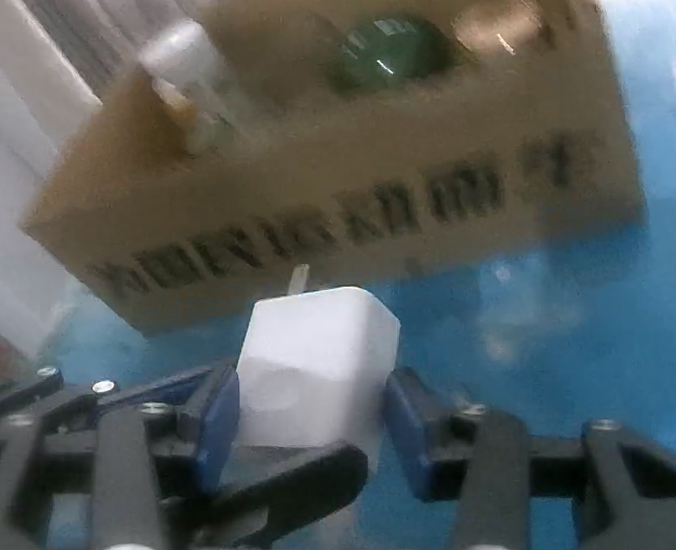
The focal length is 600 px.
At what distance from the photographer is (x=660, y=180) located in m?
0.271

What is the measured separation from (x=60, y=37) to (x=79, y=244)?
4.873ft

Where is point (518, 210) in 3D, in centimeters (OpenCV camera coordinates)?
(8.2, -2.9, 26.7)

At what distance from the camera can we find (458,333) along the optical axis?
27.4cm

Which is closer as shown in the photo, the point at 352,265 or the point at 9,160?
the point at 352,265

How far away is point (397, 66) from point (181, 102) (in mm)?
174

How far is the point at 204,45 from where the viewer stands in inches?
16.63

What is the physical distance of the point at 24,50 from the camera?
3.517 ft

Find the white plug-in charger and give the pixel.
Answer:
[316,378]

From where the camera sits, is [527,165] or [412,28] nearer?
[527,165]

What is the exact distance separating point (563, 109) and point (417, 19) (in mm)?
183

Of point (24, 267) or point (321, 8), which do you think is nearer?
point (321, 8)

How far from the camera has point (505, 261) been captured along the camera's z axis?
28.8cm

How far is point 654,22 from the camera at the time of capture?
13.53 inches

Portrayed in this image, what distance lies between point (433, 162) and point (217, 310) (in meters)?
0.160

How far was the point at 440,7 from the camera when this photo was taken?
1.366ft

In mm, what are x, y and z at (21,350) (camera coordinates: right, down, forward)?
(-810, 200, 1394)

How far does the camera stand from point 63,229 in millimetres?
306

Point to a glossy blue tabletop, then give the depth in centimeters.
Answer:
[583, 362], 23.4 centimeters
